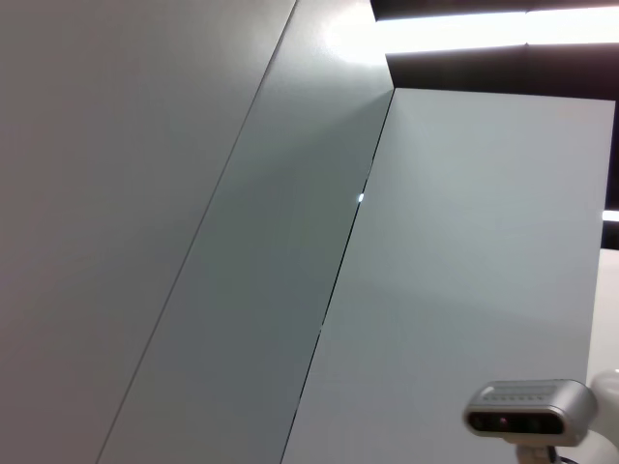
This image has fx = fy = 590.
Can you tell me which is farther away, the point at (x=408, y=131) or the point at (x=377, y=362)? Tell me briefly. Probably the point at (x=408, y=131).
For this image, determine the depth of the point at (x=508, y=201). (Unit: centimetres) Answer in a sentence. It's roughly 101.8 cm from the lens.
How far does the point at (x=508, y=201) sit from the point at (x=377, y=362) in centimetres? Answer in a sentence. They're about 35.9 cm apart.
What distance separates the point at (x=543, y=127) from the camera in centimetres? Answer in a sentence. I'd say 106.9 cm.
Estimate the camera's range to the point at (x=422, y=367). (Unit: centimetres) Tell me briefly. 91.9 cm or so.
